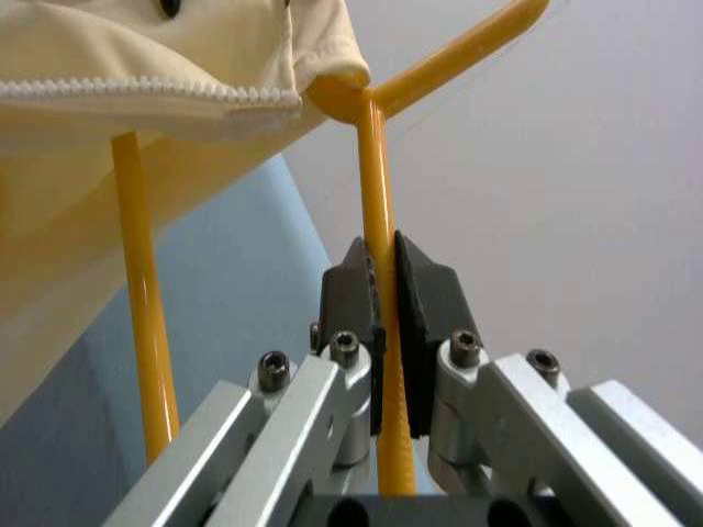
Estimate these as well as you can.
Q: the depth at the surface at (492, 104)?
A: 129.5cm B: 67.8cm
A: B
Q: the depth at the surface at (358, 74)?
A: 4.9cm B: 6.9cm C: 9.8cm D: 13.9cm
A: D
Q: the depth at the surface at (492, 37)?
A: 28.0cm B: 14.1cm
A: B
